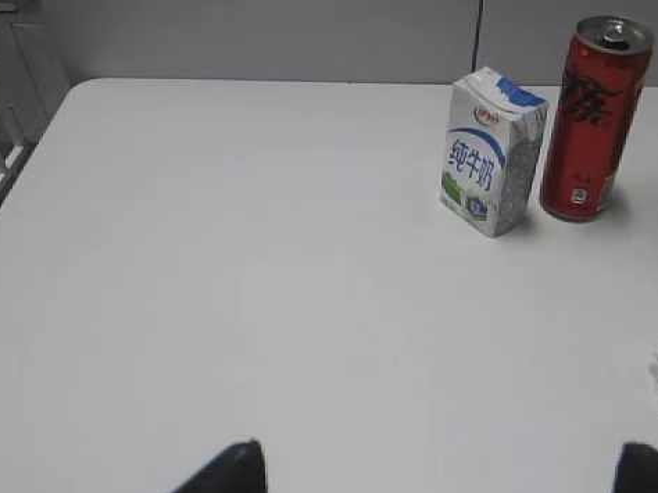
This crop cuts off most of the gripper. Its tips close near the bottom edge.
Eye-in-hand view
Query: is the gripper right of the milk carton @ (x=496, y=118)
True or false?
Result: False.
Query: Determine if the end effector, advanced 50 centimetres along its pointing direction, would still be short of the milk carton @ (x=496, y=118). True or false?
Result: False.
